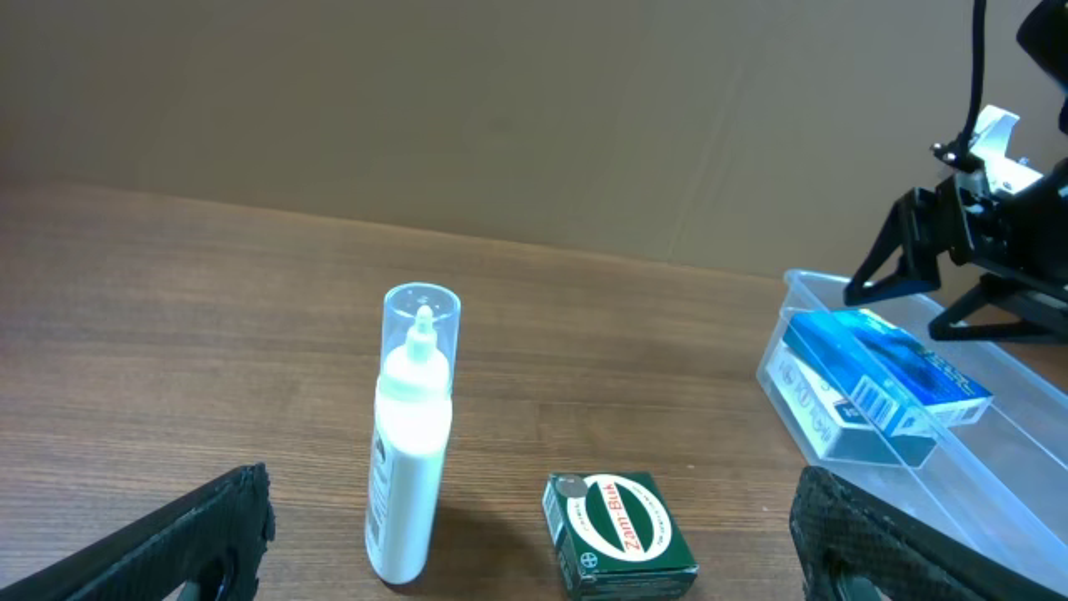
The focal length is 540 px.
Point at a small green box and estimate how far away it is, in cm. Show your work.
Position in the image: (624, 558)
Edge pixels: (553, 538), (682, 535)
Apparent size = √((682 − 553)² + (538 − 535)²) = 129 px
True size ≈ 6.6 cm
Depth = focal length × true size ÷ apparent size = 540 × 6.6 ÷ 129 = 27.6 cm
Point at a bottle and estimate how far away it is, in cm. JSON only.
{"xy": [421, 319], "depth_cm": 19.4}
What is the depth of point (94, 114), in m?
0.514
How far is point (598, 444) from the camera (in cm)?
36.5
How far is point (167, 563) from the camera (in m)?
0.070
